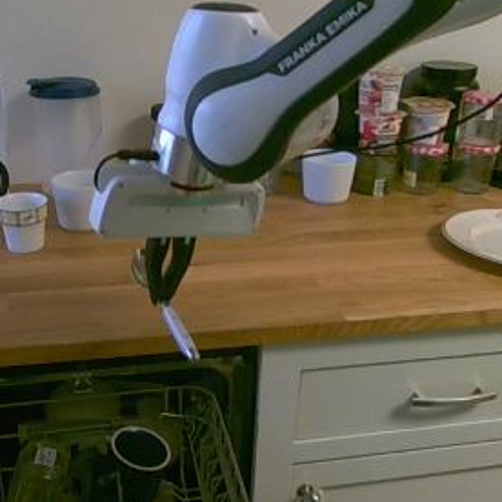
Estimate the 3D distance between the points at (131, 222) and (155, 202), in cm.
3.4
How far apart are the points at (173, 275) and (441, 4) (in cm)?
42.8
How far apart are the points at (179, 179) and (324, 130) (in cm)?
15.8
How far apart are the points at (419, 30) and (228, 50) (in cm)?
20.1
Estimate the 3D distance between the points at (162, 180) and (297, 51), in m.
0.237
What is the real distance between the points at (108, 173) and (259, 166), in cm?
19.9
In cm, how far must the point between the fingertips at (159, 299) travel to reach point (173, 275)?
4.2
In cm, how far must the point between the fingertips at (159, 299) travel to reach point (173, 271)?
4.6
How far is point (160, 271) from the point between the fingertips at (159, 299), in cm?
4.8
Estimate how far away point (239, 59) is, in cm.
70.4
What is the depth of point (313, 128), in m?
0.671
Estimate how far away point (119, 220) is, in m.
0.782
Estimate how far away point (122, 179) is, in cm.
75.8
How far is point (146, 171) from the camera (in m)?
0.775
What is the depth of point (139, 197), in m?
0.779
